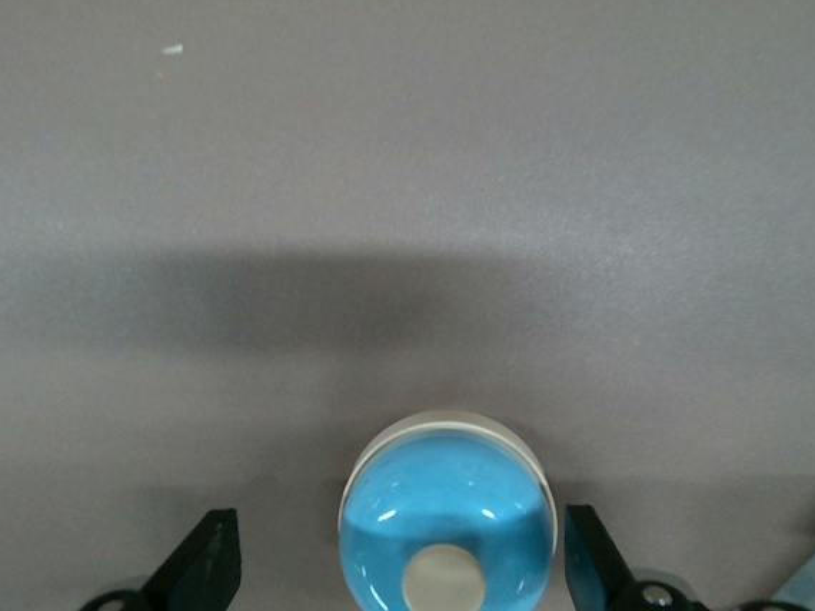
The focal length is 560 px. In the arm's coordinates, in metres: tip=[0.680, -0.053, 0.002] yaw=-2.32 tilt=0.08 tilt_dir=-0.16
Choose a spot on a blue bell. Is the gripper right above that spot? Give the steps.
Blue bell: at (449, 548)
Where the gripper would land: (401, 517)
Error right in the image ≈ 0.015 m
Error up in the image ≈ 0.006 m (measured in the arm's xy plane; from this camera angle, the point appears below the landing spot)
Image right, in the arm's axes = (cos(yaw), sin(yaw)) = (cos(-2.32), sin(-2.32)) = (-0.681, -0.732)
Image up, in the arm's axes = (-sin(yaw), cos(yaw)) = (0.732, -0.681)
Move = error right * image right + error up * image up = 0.015 * (-0.681, -0.732) + 0.006 * (0.732, -0.681) = (-0.006, -0.015) m
Goal = tip + move = (0.680, -0.053) + (-0.006, -0.015) = (0.674, -0.068) m
Distance to move = sqrt((-0.006)^2 + (-0.015)^2) = 0.016 m
Lined up (within 0.02 m)? 0.016 < 0.02, so yes
